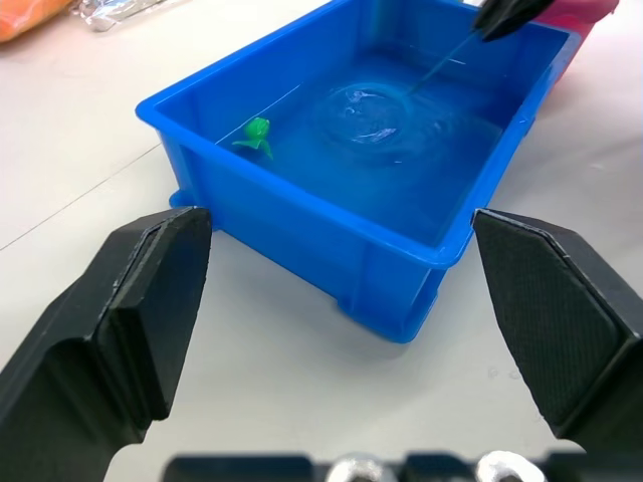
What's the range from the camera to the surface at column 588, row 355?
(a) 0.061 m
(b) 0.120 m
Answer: a
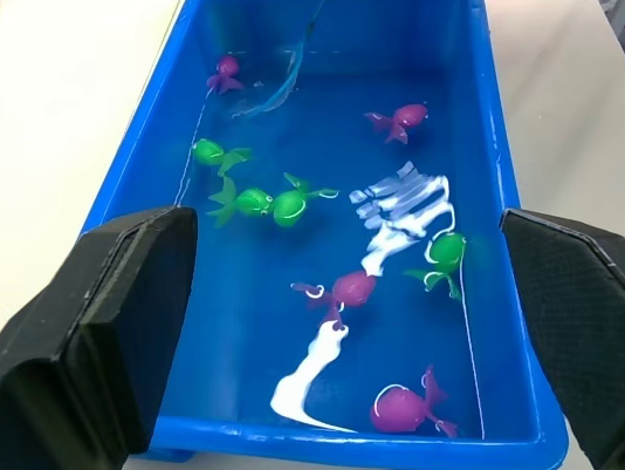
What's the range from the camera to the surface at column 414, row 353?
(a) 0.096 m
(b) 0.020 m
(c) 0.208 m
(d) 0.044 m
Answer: c
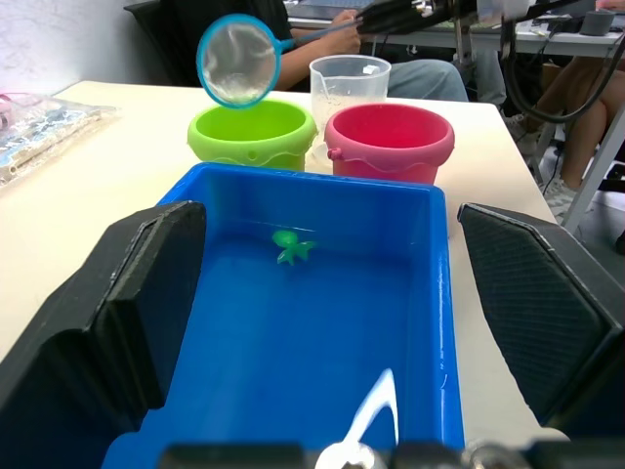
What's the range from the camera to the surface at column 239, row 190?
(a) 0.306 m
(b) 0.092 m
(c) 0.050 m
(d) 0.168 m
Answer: a
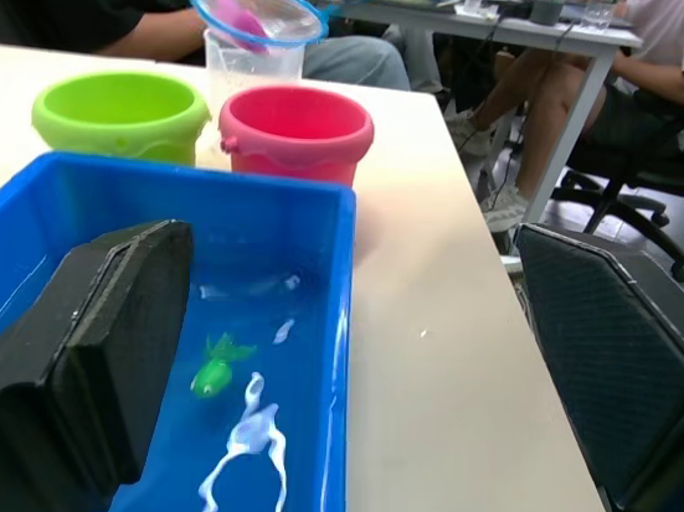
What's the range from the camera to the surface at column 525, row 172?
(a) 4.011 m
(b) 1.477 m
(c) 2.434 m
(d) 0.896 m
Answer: b
